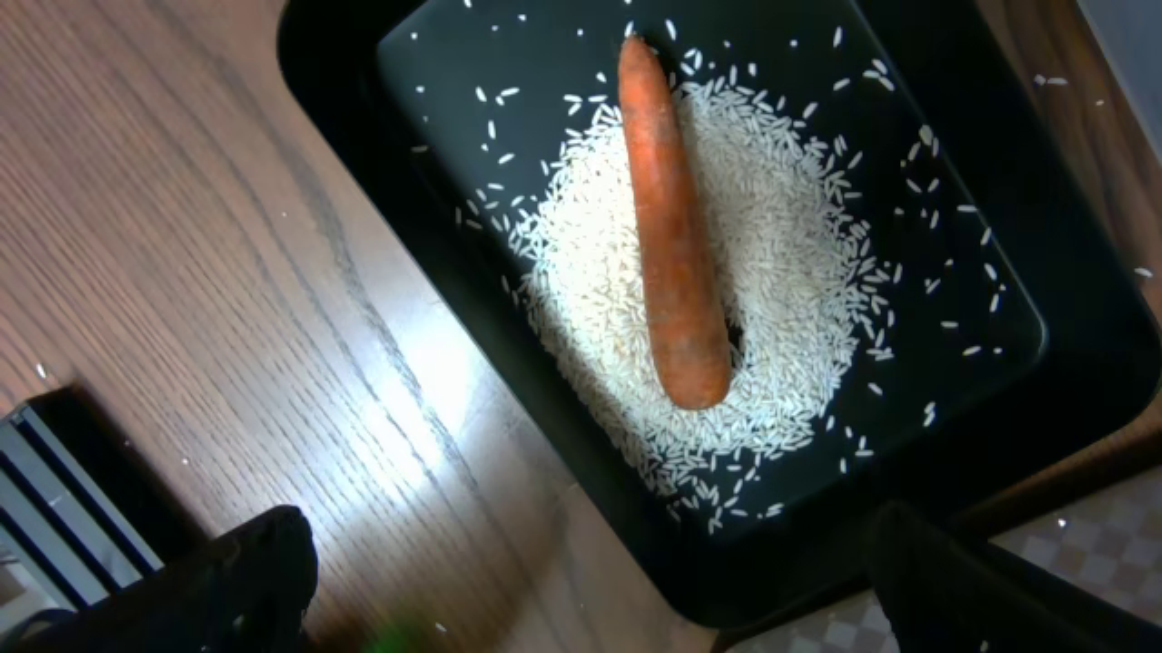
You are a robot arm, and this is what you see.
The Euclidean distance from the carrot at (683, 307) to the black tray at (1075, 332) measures 14.5cm.
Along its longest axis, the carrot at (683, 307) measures 13.3cm.
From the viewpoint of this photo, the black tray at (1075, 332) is 21.4cm away.
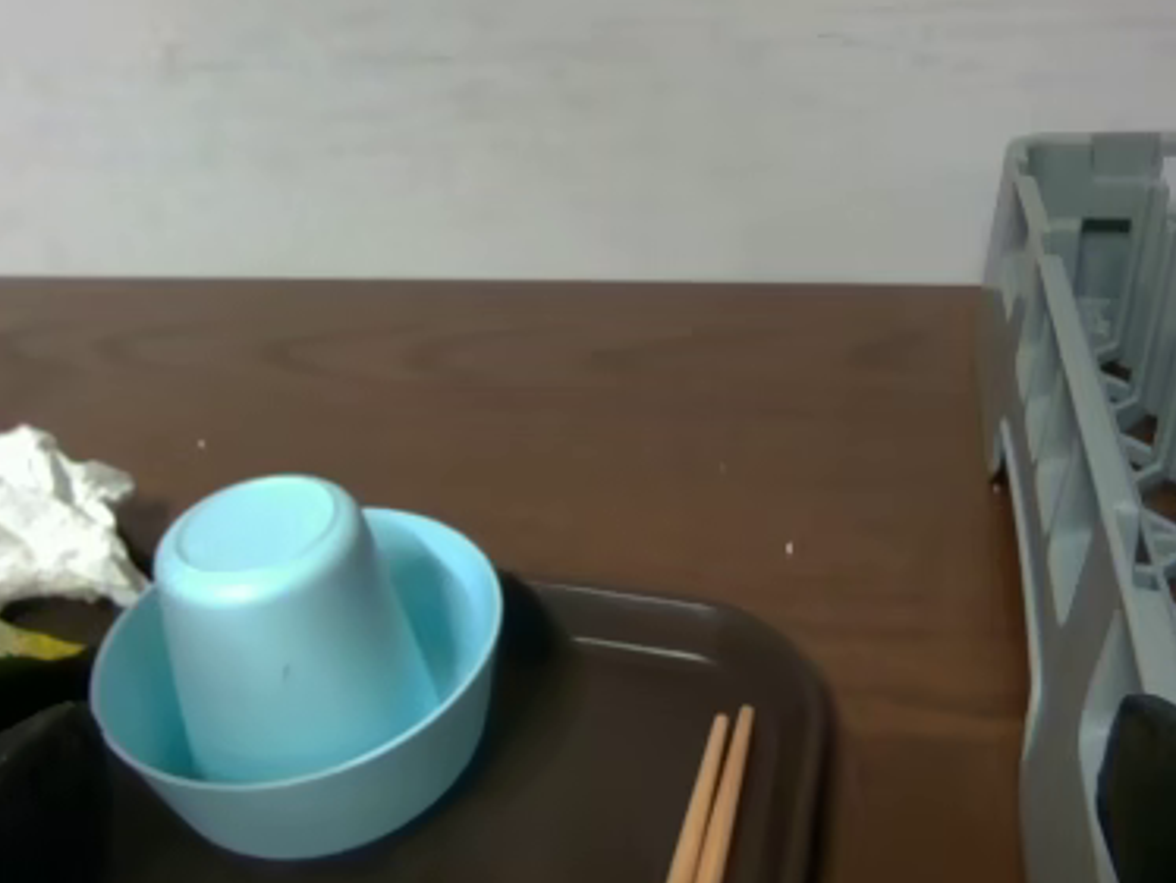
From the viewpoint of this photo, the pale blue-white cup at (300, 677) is 26.7cm away.
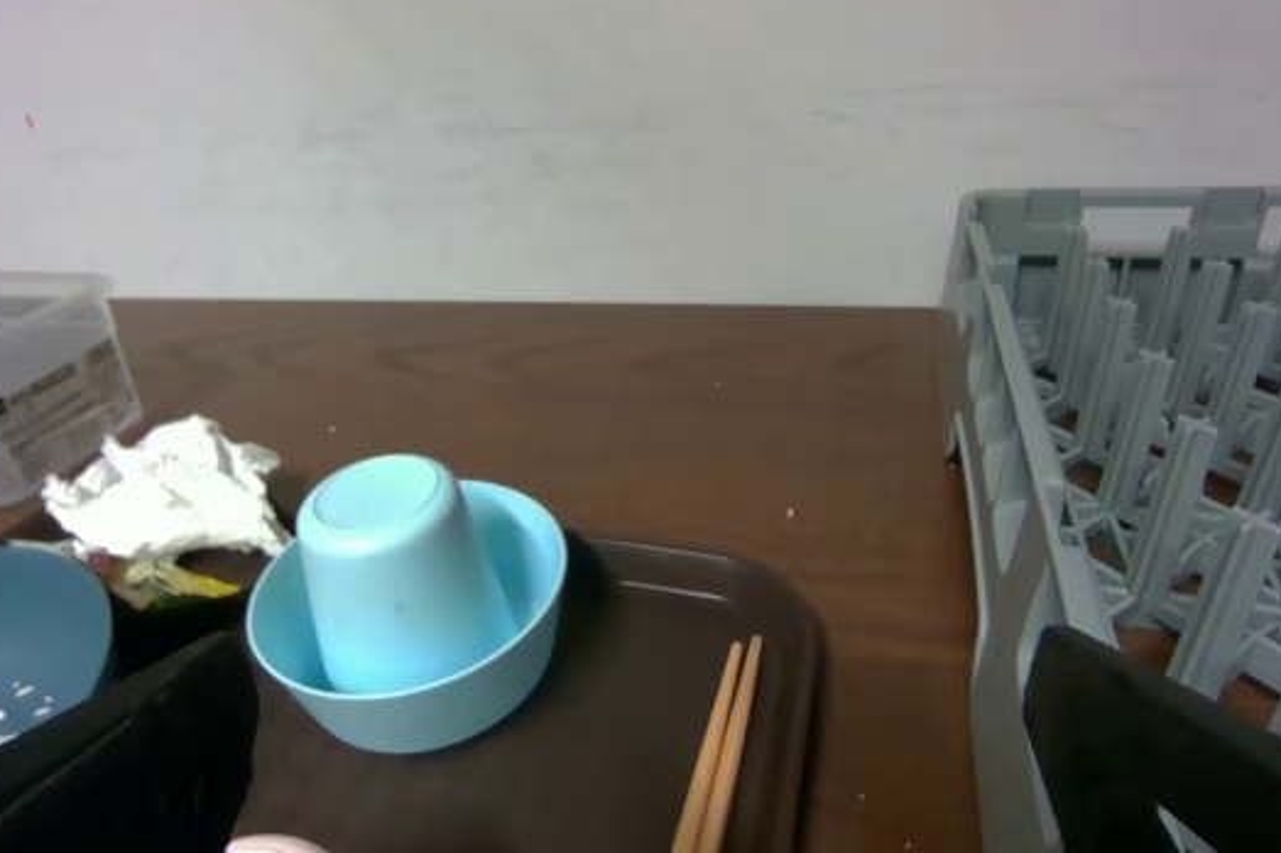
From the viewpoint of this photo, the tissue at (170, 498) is 39.1cm away.
